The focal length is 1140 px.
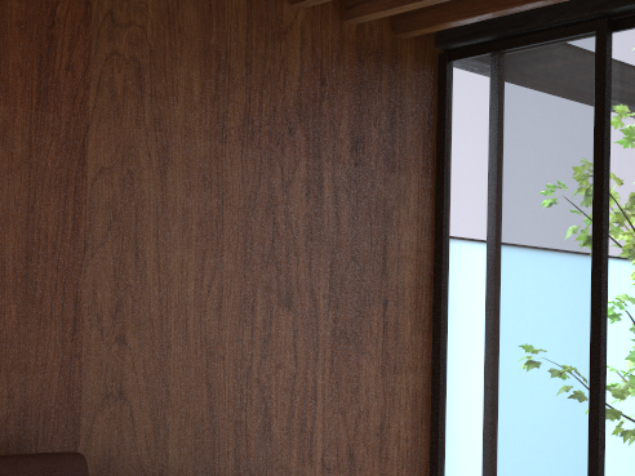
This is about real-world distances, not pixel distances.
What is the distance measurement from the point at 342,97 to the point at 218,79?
23.8 inches

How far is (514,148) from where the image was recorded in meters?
4.46

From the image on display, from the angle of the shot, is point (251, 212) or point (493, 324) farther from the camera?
point (493, 324)

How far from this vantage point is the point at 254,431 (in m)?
3.94

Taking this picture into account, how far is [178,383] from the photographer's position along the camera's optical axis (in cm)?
372

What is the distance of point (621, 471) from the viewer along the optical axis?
160 inches

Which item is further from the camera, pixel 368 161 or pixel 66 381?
pixel 368 161

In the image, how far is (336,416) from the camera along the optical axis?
13.9ft

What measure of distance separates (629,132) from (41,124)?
6.81ft

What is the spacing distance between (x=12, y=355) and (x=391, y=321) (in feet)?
5.48

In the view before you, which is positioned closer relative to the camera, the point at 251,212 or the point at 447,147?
the point at 251,212

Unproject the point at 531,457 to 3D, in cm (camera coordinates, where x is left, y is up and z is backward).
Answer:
(-80, -82, -428)

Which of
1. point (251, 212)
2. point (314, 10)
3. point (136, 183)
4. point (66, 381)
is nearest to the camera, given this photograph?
point (66, 381)

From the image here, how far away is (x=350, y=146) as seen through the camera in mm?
4356

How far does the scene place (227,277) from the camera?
3.89 metres

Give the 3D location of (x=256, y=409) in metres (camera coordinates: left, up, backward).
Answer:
(0.21, -0.60, -3.95)

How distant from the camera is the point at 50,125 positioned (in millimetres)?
3433

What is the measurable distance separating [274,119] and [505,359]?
1.28 metres

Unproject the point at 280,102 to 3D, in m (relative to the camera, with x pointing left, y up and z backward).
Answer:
(0.13, 0.48, -4.11)

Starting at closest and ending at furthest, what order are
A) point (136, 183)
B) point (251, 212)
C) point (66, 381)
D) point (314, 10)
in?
point (66, 381), point (136, 183), point (251, 212), point (314, 10)

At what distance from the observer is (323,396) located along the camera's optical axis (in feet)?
13.7

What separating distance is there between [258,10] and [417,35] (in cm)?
78

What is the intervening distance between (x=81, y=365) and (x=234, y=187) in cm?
85
